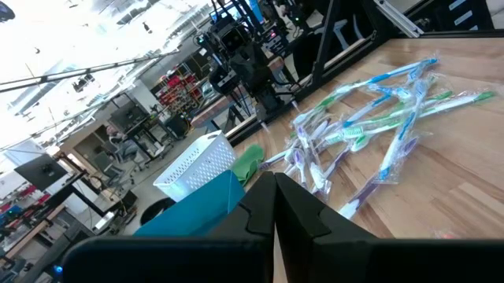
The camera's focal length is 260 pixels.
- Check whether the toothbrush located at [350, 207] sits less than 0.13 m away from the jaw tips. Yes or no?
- no
